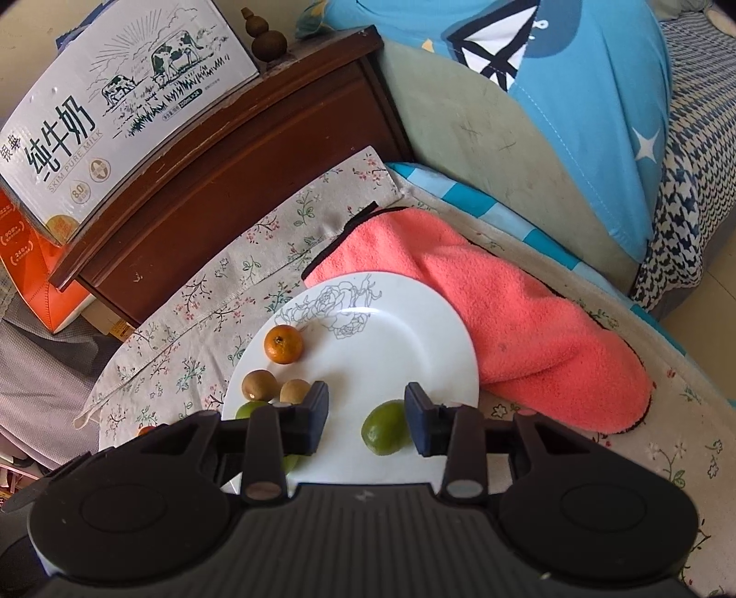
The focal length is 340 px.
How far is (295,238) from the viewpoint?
36.9 centimetres

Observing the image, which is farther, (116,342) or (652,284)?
(116,342)

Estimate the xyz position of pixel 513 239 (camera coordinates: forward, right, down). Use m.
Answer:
(0.271, 0.130, -0.060)

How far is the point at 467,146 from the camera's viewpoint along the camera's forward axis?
29.6 centimetres

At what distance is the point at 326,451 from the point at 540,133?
260 millimetres

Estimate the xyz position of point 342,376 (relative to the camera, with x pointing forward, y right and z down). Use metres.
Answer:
(0.245, -0.015, 0.048)

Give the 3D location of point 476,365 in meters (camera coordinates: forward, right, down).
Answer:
(0.189, 0.066, 0.032)

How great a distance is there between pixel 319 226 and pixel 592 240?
0.903ft

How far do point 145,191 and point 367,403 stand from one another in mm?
311

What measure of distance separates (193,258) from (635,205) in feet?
1.465

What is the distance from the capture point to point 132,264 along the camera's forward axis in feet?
1.161

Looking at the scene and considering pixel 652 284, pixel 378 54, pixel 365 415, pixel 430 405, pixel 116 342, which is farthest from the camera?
pixel 116 342

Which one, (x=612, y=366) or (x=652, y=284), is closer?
(x=612, y=366)

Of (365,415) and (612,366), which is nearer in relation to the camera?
(612,366)

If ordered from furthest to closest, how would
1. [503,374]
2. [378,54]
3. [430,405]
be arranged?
[378,54] > [503,374] > [430,405]

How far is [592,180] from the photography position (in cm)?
17.0

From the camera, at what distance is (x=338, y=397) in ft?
0.775

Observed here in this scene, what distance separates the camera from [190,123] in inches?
11.93

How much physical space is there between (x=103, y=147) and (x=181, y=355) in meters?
0.277

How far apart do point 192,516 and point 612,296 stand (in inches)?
10.30

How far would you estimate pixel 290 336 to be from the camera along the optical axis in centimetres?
25.9

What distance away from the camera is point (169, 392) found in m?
0.329

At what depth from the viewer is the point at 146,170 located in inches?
11.19
